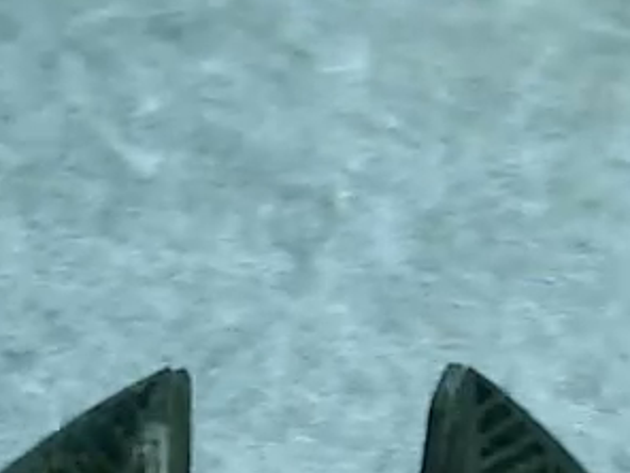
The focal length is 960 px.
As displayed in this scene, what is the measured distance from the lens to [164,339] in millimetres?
207

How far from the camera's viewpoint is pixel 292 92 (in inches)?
7.45

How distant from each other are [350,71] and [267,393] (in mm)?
74

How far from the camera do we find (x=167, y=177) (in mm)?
194

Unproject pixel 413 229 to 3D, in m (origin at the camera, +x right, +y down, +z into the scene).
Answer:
(0.021, -0.002, 0.201)

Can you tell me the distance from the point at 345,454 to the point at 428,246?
0.054 m

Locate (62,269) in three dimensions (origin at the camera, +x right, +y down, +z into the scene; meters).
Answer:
(-0.053, 0.007, 0.199)

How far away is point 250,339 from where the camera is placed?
0.684ft

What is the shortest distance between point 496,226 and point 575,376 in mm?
41

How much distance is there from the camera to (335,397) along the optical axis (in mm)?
215

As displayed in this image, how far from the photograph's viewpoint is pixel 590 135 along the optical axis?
197mm

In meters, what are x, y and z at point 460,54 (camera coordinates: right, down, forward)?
(0.028, -0.035, 0.189)

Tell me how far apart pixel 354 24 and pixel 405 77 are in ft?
0.048

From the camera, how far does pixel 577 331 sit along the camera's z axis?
21.3cm

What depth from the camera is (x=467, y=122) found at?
19.4 centimetres

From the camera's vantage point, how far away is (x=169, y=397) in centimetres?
11.9

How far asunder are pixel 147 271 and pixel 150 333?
0.015 m

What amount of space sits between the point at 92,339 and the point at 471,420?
0.373ft
